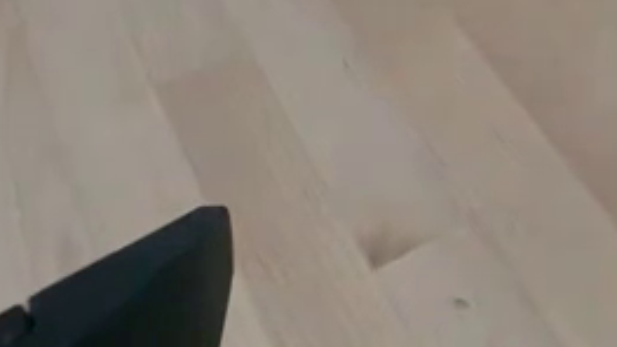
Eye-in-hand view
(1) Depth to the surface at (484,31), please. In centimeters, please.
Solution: About 35.3 cm from the camera.
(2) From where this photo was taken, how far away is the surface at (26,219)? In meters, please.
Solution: 0.332 m from the camera.
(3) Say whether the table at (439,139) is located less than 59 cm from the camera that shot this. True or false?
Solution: true
